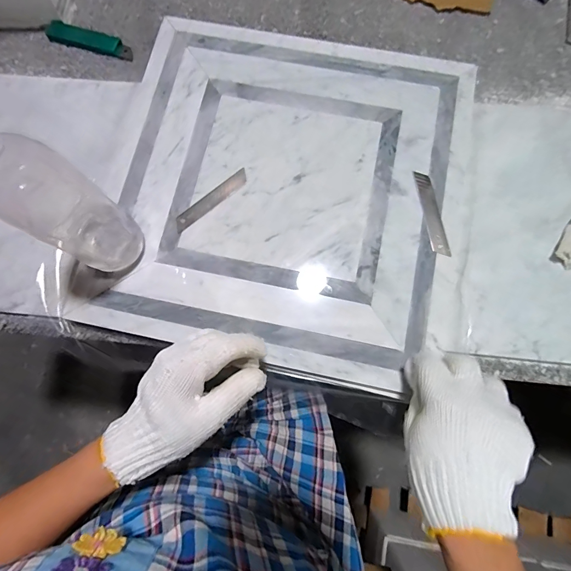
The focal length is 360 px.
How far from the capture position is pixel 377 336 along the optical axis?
0.370 m

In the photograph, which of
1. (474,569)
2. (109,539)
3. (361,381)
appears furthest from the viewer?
(361,381)

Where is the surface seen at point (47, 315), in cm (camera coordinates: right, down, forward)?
(-26.6, 3.3, 40.0)

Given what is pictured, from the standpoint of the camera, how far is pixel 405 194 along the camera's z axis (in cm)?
40.7

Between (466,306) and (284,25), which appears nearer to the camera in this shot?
(466,306)

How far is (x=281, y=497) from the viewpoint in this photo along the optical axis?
391mm

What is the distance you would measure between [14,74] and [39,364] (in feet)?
3.439

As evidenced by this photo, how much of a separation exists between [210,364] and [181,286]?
0.134 meters

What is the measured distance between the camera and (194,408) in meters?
0.274

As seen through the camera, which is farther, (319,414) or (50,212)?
(319,414)

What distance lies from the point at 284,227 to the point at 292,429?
0.802ft

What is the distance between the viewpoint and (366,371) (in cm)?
36.4

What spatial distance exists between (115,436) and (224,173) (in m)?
0.290

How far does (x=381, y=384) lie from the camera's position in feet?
1.178

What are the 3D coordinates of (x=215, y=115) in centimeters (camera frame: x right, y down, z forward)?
(-8.5, -20.7, 43.4)

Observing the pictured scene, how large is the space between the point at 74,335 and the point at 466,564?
1.366ft

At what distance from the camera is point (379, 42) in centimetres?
48.2

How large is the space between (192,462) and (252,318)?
0.197 metres

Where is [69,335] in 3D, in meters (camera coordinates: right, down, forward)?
(-0.242, 0.056, 0.401)

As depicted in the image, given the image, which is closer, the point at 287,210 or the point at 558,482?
the point at 287,210

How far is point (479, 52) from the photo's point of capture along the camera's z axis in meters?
0.477

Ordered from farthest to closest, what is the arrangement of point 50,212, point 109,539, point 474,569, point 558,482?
1. point 558,482
2. point 50,212
3. point 474,569
4. point 109,539

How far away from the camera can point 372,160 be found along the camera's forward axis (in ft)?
1.365
